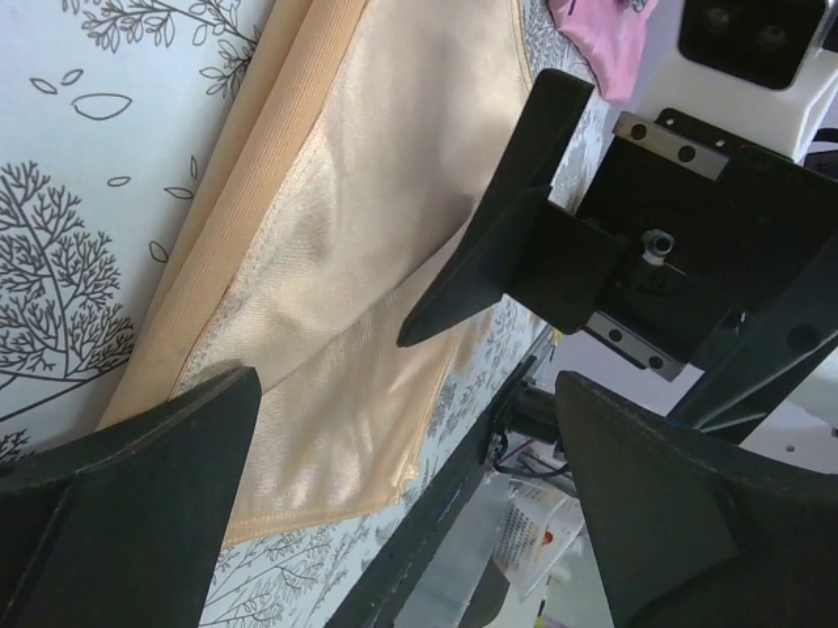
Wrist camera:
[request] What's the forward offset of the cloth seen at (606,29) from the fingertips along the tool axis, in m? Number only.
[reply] 0.387
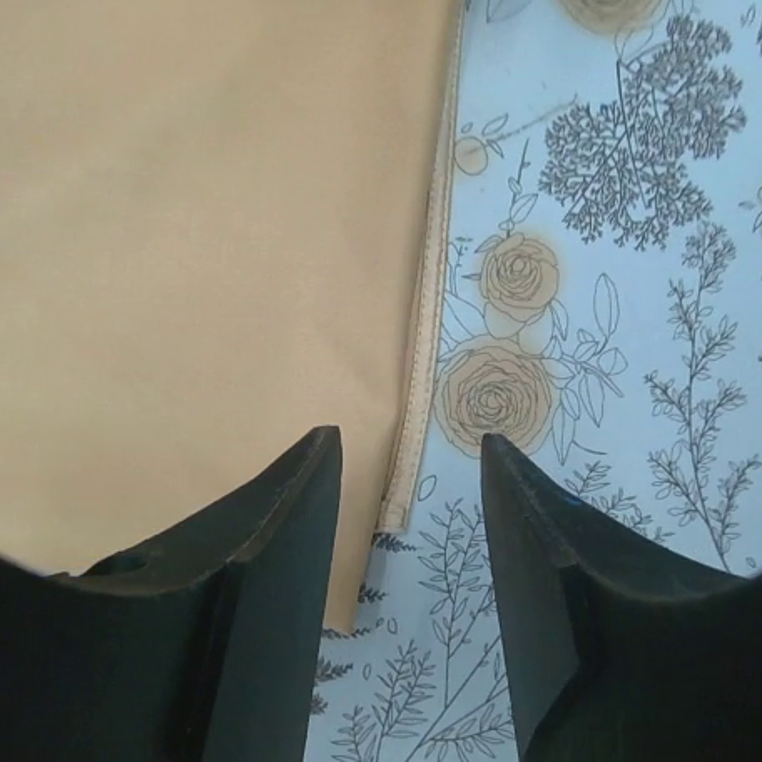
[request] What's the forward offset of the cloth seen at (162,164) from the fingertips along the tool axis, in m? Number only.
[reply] 0.099
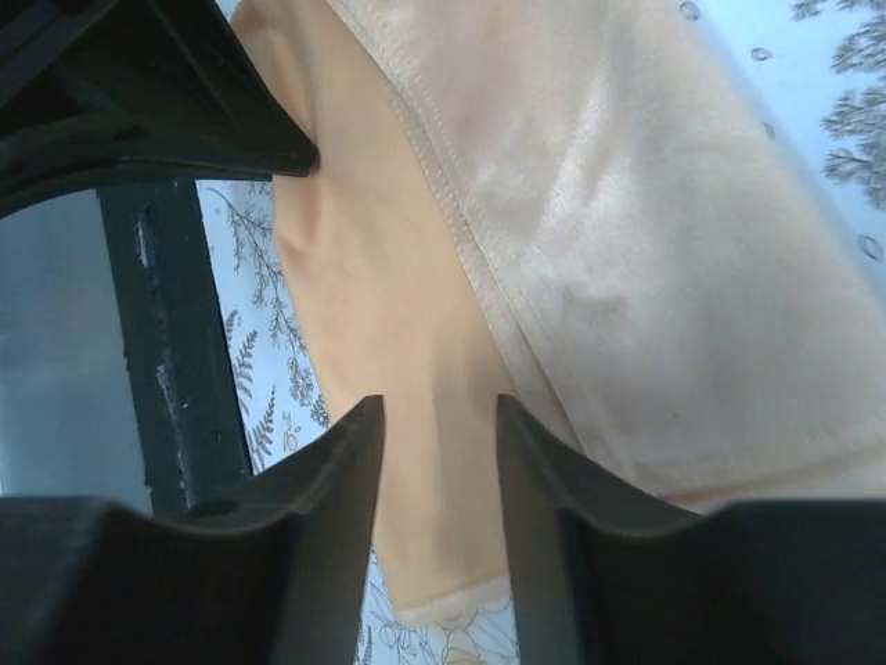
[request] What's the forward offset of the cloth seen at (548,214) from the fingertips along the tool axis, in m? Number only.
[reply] 0.044
